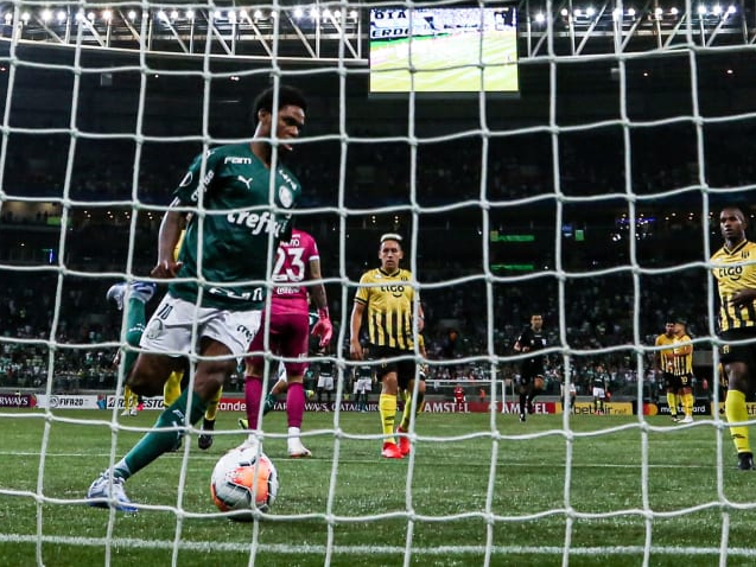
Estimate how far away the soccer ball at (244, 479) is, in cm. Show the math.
Edges: (209, 479), (278, 479)
Real span ≈ 30.3 cm
Apparent span = 278 − 209 = 69 px
Focal length ≈ 860 px
Depth = focal length × real span ÷ apparent span = 860 × 30.3 ÷ 69 = 377.7 cm
